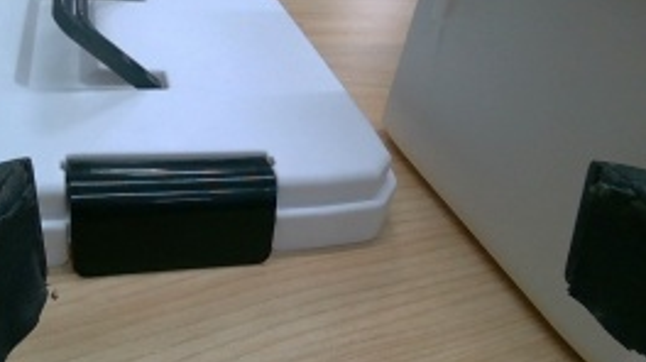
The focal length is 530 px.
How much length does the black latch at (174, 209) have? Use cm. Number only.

6.4

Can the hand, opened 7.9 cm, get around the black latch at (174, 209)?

yes

